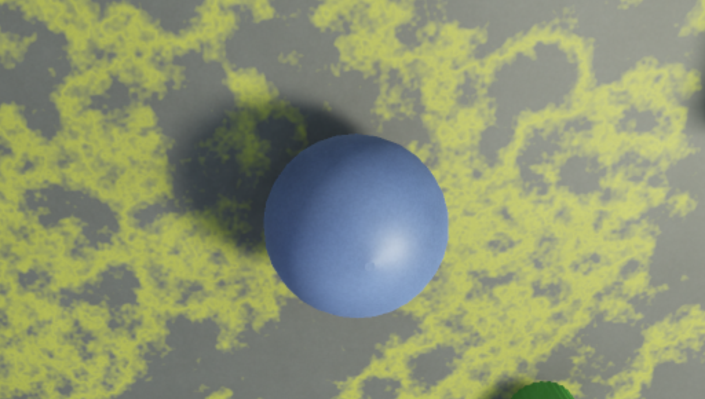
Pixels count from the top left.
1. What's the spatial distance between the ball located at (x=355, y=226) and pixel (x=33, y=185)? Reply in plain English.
That's roughly 11.4 cm.
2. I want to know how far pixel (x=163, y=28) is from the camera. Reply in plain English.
Maybe 25.2 cm.
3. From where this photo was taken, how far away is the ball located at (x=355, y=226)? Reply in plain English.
Close to 22.7 cm.
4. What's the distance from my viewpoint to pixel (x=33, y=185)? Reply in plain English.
About 26.4 cm from the camera.
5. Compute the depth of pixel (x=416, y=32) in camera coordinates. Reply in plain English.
Maybe 26.5 cm.
